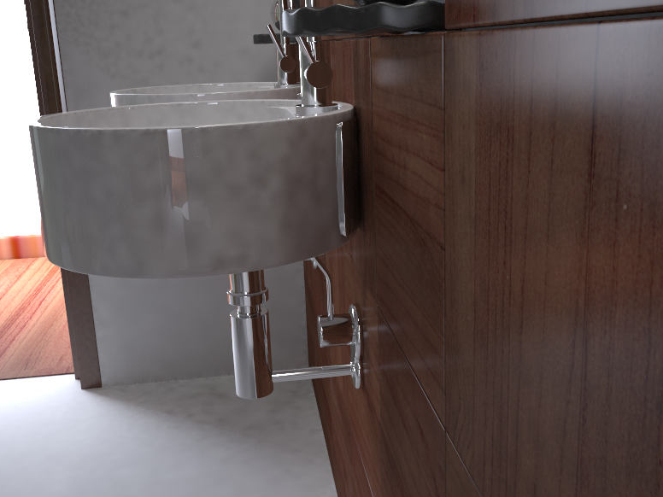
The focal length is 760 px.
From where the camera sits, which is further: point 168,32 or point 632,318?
point 168,32

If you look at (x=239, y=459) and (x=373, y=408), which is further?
(x=239, y=459)

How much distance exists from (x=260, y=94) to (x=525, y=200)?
1100 millimetres

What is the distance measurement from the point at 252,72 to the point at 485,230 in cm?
168

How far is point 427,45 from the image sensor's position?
591mm

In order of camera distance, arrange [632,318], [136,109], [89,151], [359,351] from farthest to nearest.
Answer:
[136,109], [359,351], [89,151], [632,318]

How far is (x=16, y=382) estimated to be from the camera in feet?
7.56

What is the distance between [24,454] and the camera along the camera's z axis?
1885mm

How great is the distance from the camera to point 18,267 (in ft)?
11.5

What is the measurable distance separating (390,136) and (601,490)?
0.49 metres

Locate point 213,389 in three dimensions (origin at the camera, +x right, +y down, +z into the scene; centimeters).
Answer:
(-34, 41, 219)

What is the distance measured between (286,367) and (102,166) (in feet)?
5.06

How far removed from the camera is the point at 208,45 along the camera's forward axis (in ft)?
6.67

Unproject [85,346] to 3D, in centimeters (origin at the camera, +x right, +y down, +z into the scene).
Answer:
(-71, 28, 220)

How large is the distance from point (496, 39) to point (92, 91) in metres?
1.78

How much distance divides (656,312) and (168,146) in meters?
0.62

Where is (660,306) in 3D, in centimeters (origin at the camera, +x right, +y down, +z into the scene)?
(12, 2, 28)

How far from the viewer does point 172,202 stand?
0.82 m

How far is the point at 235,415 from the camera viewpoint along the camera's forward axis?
203 cm

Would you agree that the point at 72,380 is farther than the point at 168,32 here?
Yes

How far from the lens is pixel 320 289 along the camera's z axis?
1672 millimetres

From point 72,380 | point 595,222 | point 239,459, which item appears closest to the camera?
point 595,222

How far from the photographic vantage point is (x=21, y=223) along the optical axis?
3.65m
